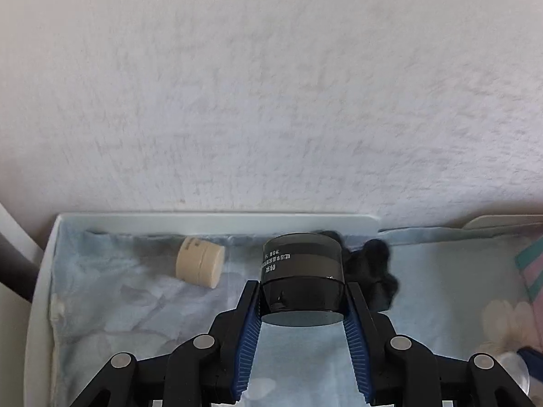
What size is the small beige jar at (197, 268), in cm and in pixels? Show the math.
True span ≈ 3.4 cm
Edge pixels: (193, 285), (206, 240)
Apparent span = √((206 − 193)² + (285 − 240)²) = 47 px
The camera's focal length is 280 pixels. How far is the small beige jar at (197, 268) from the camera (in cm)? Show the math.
Distance = focal length × true span / apparent span = 280 × 3.4 / 47 = 20.3 cm
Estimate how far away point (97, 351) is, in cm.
14.0
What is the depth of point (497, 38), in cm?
10.4
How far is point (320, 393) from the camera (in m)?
0.17
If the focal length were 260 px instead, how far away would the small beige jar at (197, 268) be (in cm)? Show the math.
Distance = focal length × true span / apparent span = 260 × 3.4 / 47 = 18.8 cm
